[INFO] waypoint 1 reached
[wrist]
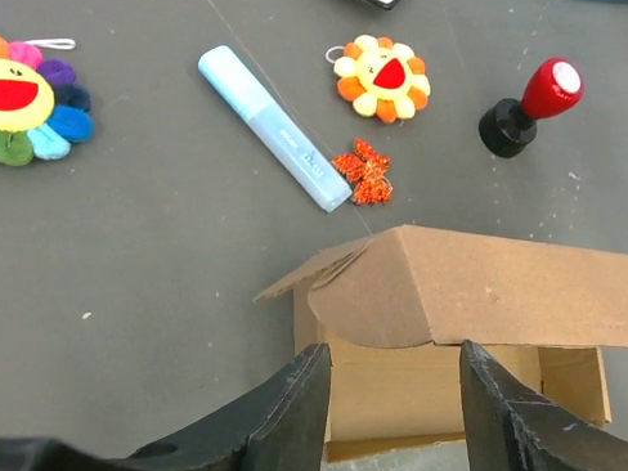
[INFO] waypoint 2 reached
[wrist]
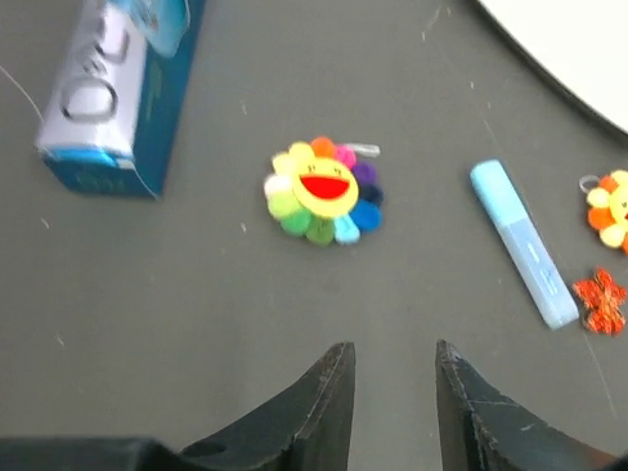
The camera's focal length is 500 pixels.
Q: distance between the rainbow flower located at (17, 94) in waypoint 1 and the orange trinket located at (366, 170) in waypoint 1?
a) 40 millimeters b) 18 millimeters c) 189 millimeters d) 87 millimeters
c
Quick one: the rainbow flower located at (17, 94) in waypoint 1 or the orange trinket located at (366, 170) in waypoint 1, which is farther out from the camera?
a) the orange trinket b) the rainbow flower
a
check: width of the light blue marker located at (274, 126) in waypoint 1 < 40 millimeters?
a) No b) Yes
b
